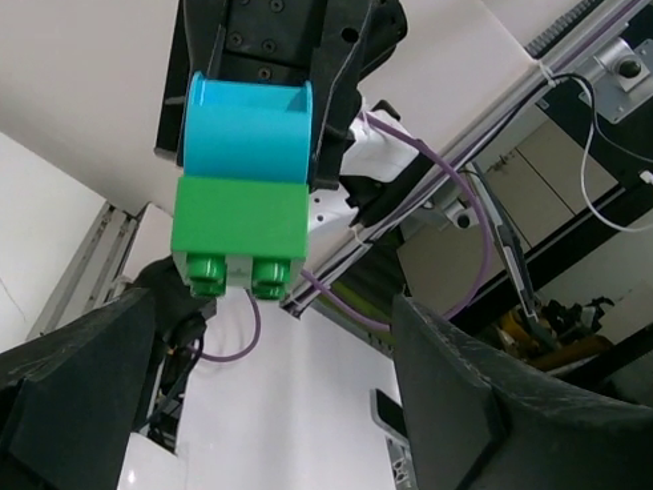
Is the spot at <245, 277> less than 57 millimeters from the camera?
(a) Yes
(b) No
b
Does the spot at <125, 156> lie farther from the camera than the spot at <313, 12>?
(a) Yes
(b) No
a
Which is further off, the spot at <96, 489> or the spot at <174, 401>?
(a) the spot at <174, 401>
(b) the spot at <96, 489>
a
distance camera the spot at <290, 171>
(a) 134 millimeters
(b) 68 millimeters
a
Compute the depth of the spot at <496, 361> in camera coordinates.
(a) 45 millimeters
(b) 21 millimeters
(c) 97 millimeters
c
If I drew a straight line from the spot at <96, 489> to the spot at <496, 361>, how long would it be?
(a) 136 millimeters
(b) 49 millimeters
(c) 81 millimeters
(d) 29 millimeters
c
